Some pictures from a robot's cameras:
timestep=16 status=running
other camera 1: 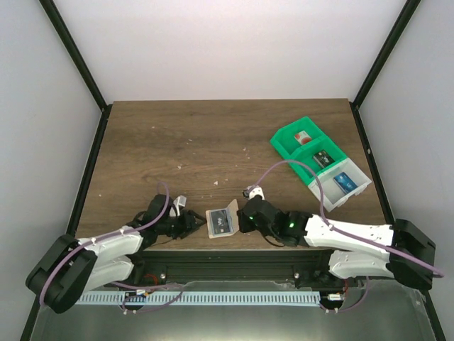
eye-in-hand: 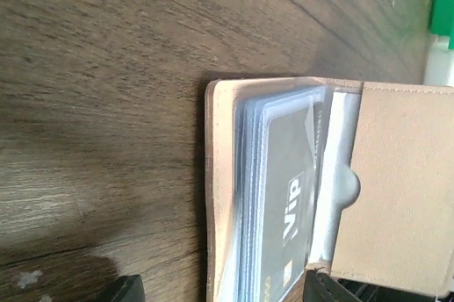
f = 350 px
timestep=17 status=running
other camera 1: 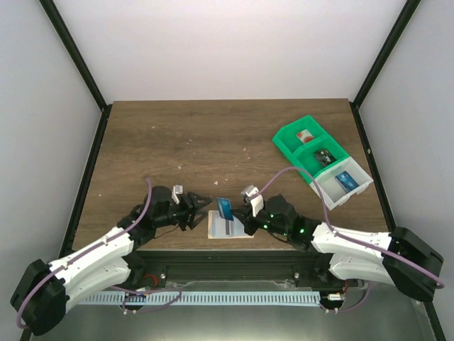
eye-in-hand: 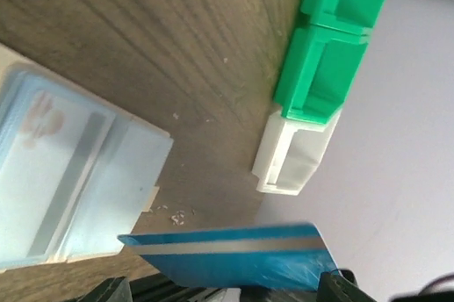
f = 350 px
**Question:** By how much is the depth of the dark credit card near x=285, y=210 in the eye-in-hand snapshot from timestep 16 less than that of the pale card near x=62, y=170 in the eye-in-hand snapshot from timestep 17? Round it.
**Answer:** 2 in

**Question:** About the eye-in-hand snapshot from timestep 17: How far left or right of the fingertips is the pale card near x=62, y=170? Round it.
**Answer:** 3 in to the left

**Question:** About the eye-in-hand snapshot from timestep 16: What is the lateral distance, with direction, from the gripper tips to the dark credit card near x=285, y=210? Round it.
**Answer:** 1 in to the right

